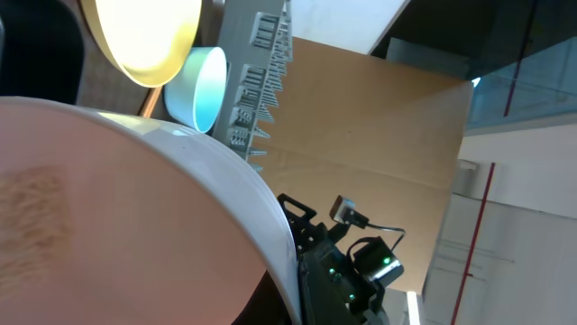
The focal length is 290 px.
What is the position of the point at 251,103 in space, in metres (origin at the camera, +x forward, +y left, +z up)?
(0.525, 0.070, 0.107)

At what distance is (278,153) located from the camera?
1.087m

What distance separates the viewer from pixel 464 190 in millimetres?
2980

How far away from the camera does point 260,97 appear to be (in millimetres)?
524

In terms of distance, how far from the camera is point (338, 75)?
3.585 ft

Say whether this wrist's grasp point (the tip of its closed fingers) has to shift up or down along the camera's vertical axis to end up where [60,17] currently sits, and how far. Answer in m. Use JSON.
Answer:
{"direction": "up", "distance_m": 0.116}

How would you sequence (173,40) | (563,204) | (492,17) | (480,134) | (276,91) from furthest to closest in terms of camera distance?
(480,134) > (563,204) > (492,17) > (276,91) > (173,40)

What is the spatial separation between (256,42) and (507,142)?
2.610 meters

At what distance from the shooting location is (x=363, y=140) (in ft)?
3.624

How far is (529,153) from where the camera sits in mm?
2300

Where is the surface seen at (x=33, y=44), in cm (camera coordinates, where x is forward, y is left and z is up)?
(17.4, 15.4, 7.1)

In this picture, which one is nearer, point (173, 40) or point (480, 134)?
point (173, 40)

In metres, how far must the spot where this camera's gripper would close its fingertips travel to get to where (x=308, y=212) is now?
0.468

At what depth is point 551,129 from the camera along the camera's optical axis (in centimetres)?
195.1

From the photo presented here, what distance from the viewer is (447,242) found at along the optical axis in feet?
9.245

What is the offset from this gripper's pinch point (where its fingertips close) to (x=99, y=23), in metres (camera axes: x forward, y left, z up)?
(0.123, 0.143, 0.139)

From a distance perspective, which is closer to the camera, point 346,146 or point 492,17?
point 346,146

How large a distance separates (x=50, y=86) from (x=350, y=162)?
3.281ft

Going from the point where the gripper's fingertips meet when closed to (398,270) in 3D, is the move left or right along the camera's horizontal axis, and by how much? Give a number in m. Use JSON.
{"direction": "right", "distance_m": 0.183}

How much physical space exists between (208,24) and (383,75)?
0.814m

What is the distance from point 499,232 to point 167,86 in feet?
10.997

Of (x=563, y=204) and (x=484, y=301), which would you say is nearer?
(x=563, y=204)

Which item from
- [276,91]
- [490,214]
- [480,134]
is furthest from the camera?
[490,214]

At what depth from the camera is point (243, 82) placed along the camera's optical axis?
522mm

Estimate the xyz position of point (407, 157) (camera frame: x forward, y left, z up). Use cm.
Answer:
(111.6, -44.4, 2.1)

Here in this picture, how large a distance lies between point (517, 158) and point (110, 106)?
3.028m

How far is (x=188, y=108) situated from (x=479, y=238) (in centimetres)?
339.6
